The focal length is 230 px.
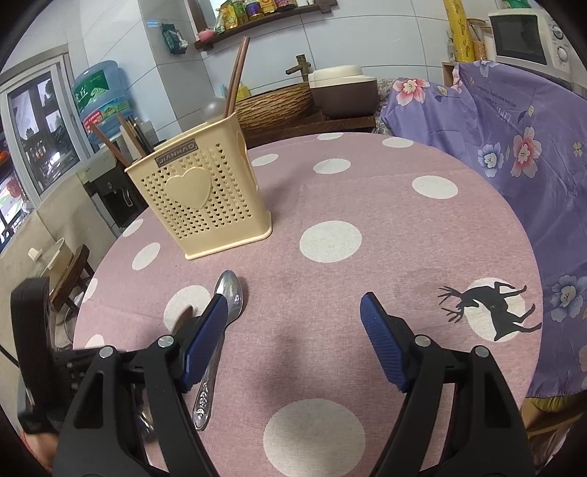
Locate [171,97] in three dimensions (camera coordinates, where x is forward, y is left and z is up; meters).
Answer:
(0.758, 0.551, 0.625)

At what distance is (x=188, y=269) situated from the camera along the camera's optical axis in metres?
0.281

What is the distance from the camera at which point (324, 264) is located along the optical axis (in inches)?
9.08

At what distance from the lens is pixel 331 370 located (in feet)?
0.481

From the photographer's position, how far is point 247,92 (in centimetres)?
102.4

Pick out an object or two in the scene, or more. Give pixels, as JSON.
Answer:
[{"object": "water dispenser", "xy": [102, 98]}, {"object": "microwave", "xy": [520, 33]}, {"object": "steel spoon", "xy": [230, 293]}, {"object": "low stool", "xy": [69, 271]}, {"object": "purple floral cloth", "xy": [495, 128]}]

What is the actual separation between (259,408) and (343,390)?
6.5 cm

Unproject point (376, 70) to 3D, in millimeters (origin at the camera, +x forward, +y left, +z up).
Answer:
(861, -420, 846)

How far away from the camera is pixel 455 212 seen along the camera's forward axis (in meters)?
0.230

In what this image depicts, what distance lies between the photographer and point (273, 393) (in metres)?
0.142

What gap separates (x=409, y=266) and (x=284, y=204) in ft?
0.676

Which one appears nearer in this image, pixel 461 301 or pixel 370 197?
pixel 461 301

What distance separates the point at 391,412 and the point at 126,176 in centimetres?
105.4

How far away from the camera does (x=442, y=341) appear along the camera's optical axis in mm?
133

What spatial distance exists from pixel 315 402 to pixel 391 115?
30.49 inches

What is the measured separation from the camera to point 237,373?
160 millimetres

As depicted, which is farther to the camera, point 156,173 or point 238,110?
point 238,110

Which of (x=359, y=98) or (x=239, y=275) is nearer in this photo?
(x=239, y=275)
